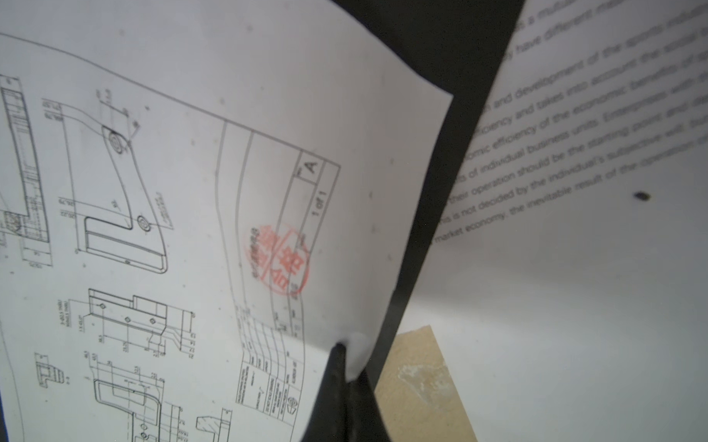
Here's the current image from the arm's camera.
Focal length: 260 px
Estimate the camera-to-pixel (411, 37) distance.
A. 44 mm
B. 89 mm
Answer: B
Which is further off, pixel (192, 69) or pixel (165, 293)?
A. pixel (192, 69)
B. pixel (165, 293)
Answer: B
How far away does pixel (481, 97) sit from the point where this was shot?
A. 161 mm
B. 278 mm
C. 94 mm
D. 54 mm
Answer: C
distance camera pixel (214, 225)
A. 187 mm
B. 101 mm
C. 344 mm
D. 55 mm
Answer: B
